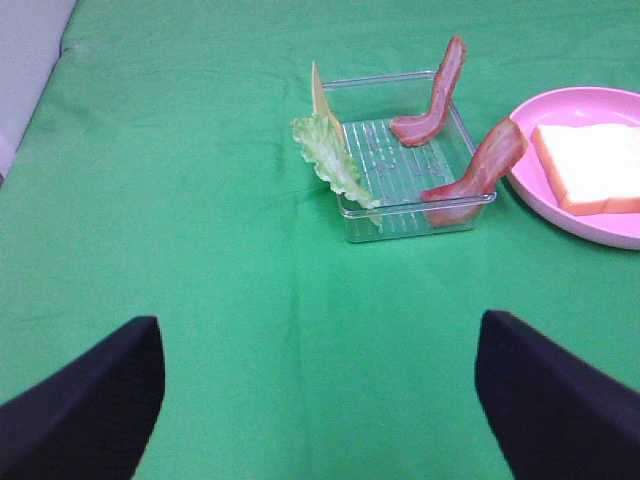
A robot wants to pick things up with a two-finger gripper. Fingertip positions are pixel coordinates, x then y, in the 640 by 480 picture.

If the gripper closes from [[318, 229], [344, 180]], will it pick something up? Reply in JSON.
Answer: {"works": false, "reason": "slips"}

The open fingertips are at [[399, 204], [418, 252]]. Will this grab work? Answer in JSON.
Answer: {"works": true}

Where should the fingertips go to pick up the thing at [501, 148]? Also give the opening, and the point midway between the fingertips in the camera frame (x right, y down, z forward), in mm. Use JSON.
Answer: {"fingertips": [[383, 246], [400, 198]], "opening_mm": 57, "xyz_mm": [64, 3, 425]}

